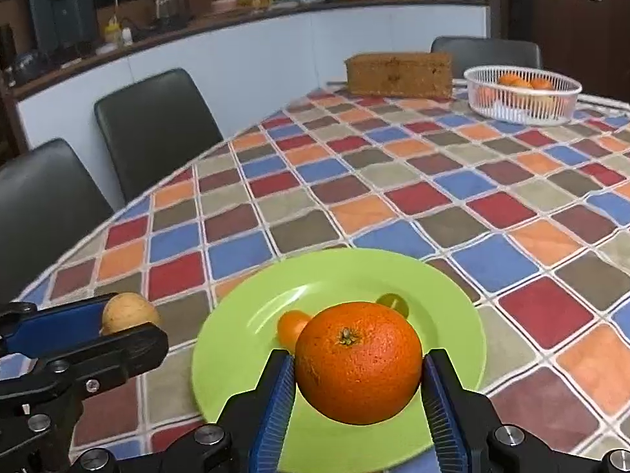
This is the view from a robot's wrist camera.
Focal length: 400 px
<question>open gripper how much for the small orange fruit at (x=357, y=353)? No need to be exact.</question>
<answer>37 mm</answer>
<question>Give me the direct distance from the small orange fruit at (x=357, y=353) to the green plate at (x=239, y=333). No need to be exact.</question>
<answer>225 mm</answer>
<question>The green plate — depth? No need to be exact.</question>
<answer>307 mm</answer>
